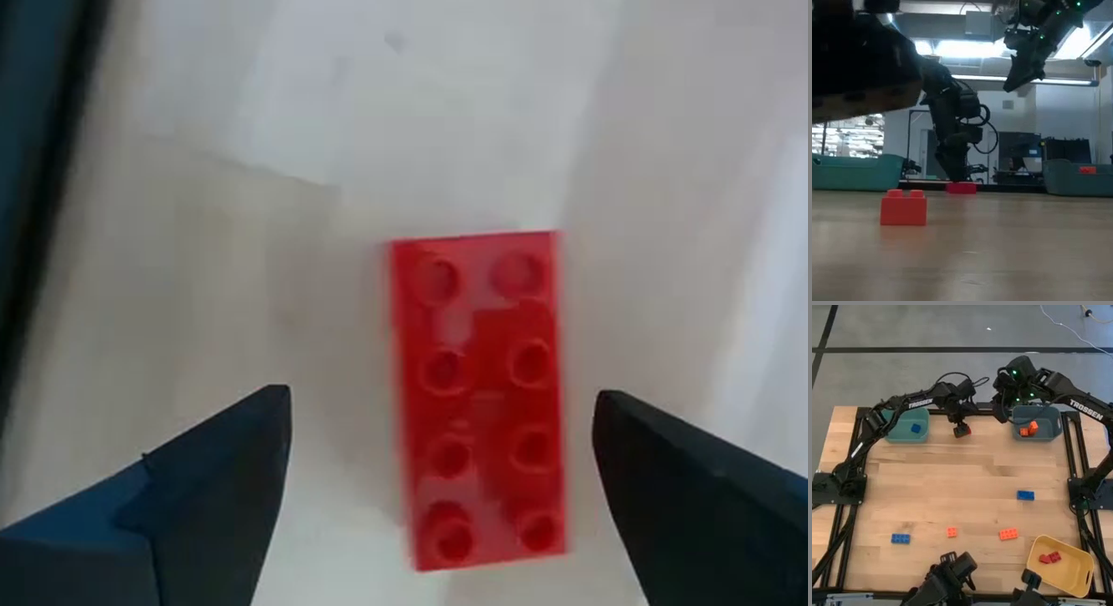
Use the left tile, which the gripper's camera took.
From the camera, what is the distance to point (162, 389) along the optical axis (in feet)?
0.410

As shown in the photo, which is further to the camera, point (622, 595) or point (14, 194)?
point (622, 595)

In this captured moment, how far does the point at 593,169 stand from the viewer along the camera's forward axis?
0.435 ft

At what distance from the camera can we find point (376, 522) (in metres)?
0.132

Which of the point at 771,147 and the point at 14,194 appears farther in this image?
the point at 771,147

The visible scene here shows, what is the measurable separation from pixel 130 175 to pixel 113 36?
0.090ft

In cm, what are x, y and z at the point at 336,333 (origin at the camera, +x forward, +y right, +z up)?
(12.9, -1.4, -0.6)

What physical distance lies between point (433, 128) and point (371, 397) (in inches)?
2.29

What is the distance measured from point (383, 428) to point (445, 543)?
0.088 ft

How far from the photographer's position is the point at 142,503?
0.064 meters

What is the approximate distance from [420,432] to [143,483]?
5.8 centimetres

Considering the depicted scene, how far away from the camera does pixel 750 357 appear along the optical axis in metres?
0.140

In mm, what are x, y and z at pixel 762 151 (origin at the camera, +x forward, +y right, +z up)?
(137, 80, 34)

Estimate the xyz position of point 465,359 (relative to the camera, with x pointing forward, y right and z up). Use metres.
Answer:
(0.114, 0.012, -0.011)

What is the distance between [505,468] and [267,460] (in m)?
0.049

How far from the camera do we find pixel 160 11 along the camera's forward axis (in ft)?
0.393

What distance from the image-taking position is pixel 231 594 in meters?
0.078

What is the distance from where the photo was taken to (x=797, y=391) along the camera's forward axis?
142 millimetres

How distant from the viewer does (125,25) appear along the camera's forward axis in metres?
0.119

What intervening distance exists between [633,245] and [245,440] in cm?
9.5
